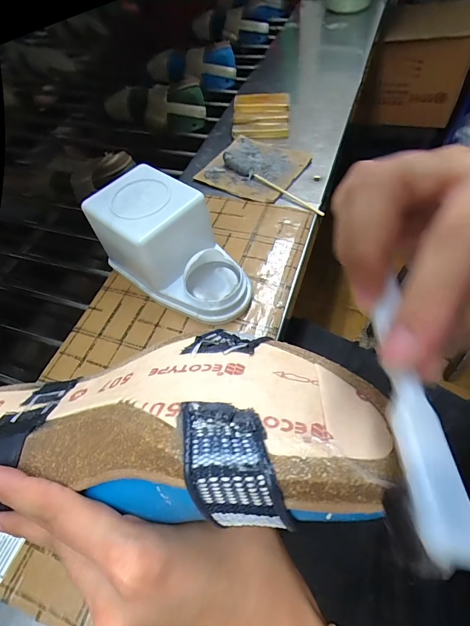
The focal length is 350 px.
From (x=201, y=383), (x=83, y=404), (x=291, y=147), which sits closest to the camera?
(x=201, y=383)

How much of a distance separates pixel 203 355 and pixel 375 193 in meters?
0.104

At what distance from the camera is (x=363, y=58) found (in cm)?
102.2

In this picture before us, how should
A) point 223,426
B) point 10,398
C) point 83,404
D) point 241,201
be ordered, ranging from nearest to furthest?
1. point 223,426
2. point 83,404
3. point 10,398
4. point 241,201

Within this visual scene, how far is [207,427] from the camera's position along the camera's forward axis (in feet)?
0.411

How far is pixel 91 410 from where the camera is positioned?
0.539 ft

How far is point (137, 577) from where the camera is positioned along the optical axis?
0.424 ft

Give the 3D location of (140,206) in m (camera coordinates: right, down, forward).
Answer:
(-0.101, -0.114, 0.369)

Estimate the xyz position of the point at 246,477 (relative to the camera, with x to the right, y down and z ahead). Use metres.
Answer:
(0.004, 0.053, 0.112)

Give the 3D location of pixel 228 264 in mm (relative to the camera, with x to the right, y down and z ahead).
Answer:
(-7, -57, 404)

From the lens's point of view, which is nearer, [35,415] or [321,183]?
[35,415]

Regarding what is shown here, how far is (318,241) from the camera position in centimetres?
53.8

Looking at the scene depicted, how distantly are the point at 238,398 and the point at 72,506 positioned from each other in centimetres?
8.4

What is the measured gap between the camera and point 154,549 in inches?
5.38

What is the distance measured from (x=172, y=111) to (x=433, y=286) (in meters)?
0.761

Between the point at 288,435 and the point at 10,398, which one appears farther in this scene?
the point at 10,398

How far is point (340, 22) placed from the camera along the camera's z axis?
0.911m

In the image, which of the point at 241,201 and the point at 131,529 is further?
the point at 241,201

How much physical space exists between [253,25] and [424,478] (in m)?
1.142

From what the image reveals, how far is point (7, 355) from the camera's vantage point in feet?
2.645

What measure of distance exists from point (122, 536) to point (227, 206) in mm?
447

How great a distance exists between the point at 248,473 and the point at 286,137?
620 millimetres

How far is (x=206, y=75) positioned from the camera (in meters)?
0.839
